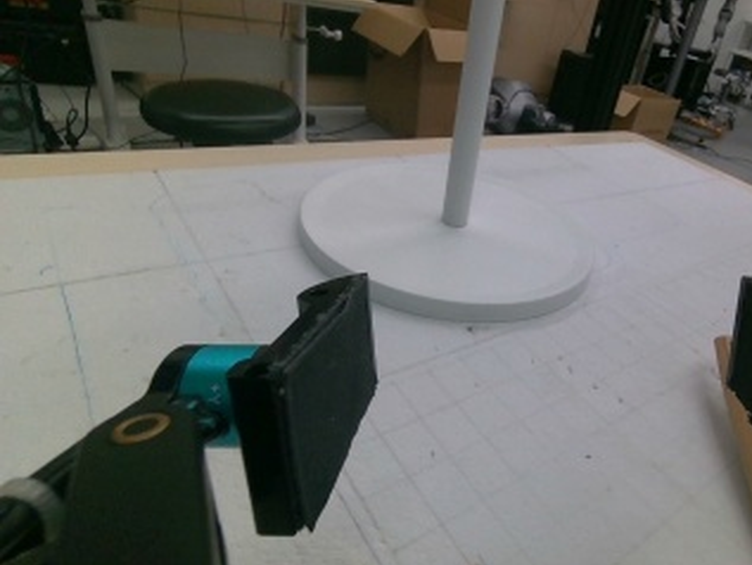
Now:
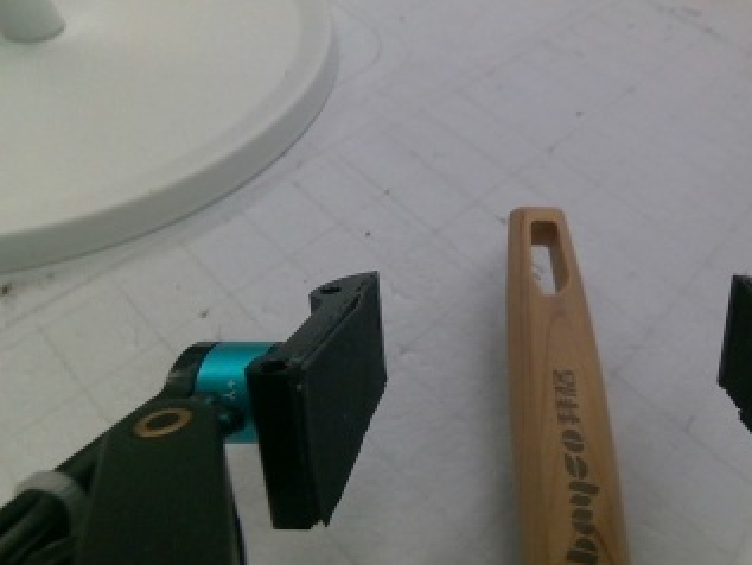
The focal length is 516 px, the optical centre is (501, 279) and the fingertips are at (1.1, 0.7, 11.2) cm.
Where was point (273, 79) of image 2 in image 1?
[571, 263]
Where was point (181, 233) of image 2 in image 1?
[539, 322]
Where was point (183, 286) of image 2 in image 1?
[546, 345]
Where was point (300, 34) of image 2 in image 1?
[576, 244]
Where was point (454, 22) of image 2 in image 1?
[645, 252]
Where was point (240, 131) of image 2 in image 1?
[563, 283]
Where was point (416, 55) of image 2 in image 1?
[629, 265]
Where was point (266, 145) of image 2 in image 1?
[571, 293]
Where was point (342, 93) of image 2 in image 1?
[597, 276]
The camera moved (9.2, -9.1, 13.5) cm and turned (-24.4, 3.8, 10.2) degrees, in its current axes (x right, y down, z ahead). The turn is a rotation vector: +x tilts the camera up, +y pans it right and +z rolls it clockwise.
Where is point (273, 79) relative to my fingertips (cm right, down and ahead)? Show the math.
In image 1: (571, 263)
Lens distortion: small
Corrected for the turn = (571, 263) rotated by (24.4, -3.8, -10.2) degrees = (517, 16)
Parallax in x = 517 - 273 = 244 px
Pixels from centre = 517 - 501 = 16 px
Depth = (focal length × move right - pixels from centre × move ahead) / parallax = (516 × 9.2 - 16 × 13.5) / 244 = (4747.2 - 216) / 244 = 4531.2 / 244 = 18.6 cm
Right of the camera = (x - centre x) × depth / focal length = (273 - 501) × 18.6 / 516 = -8.2 cm
Down from the camera = (y - centre y) × depth / focal length = (79 - 279) × 18.6 / 516 = -7.2 cm
Offset = (right, down, depth) - fingertips = (-8.2, -7.2, 18.6) - (1.1, 0.7, 11.2) = (-9.3, -7.9, 7.4) cm
Between the fingers? no
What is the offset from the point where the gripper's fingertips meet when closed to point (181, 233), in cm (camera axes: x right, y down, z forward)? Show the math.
In image 1: (539, 322)
Lens distortion: small
Corrected for the turn = (539, 322) rotated by (24.4, -3.8, -10.2) degrees = (492, 91)
Parallax in x = 492 - 181 = 311 px
Pixels from centre = 492 - 501 = -9 px
Depth = (focal length × move right - pixels from centre × move ahead) / parallax = (516 × 9.2 - (-9) × 13.5) / 311 = (4747.2 - (-121.5)) / 311 = 4868.7 / 311 = 15.7 cm
Right of the camera = (x - centre x) × depth / focal length = (181 - 501) × 15.7 / 516 = -9.7 cm
Down from the camera = (y - centre y) × depth / focal length = (233 - 279) × 15.7 / 516 = -1.4 cm
Offset = (right, down, depth) - fingertips = (-9.7, -1.4, 15.7) - (1.1, 0.7, 11.2) = (-10.8, -2.1, 4.5) cm
Between the fingers? no
